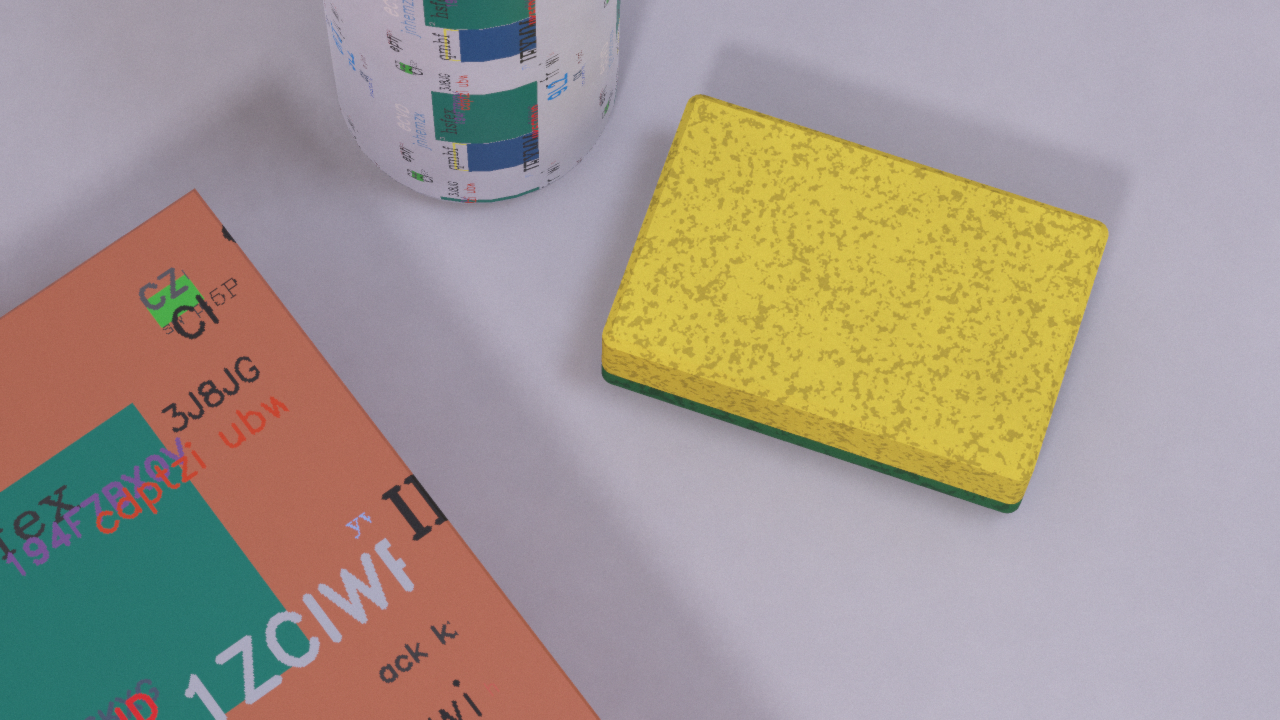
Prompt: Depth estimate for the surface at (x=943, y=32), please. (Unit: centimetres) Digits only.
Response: 83.8

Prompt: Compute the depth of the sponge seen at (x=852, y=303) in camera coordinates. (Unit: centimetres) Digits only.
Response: 78.5

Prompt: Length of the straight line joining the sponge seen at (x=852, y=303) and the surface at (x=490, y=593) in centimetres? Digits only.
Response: 11.3

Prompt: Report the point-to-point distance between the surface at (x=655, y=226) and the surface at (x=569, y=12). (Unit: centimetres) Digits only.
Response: 6.9

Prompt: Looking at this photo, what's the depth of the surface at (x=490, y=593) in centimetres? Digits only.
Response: 73.2

